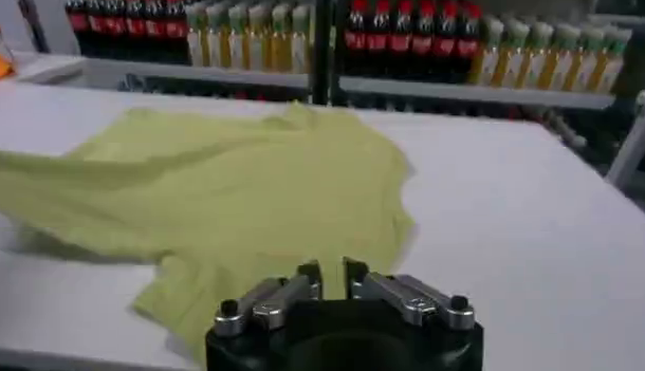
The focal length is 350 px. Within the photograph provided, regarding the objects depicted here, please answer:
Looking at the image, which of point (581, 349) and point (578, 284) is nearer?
point (581, 349)

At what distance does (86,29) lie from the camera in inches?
48.73

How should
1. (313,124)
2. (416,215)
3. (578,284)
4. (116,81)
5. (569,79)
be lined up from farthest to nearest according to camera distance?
1. (116,81)
2. (569,79)
3. (313,124)
4. (416,215)
5. (578,284)

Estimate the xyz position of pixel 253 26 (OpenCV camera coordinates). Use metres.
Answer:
(-0.231, -0.528, 1.181)

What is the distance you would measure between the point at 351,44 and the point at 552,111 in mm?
842

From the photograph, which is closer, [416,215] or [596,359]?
[596,359]

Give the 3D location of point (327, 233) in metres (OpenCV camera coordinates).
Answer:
(0.005, 0.053, 0.390)

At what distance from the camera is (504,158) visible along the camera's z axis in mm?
585

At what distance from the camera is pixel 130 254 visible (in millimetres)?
351

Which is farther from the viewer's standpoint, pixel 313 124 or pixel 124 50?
pixel 124 50

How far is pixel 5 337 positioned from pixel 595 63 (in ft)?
4.819

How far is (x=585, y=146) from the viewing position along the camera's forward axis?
1231 mm

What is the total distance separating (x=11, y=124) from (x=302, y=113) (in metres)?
0.509

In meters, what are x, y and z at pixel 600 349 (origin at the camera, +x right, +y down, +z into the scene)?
(0.227, 0.134, 0.279)

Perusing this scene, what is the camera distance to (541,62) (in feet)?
3.663

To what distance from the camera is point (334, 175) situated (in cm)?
50.3

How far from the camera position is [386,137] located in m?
0.628

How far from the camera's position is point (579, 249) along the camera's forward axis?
38.6 centimetres

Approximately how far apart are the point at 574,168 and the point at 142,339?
64.1 cm

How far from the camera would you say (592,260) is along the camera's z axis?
1.223 ft

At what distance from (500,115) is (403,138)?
2.984 ft

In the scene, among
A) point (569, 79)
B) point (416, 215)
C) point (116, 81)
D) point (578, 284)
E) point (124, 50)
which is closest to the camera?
point (578, 284)

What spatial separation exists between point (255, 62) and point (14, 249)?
3.313ft
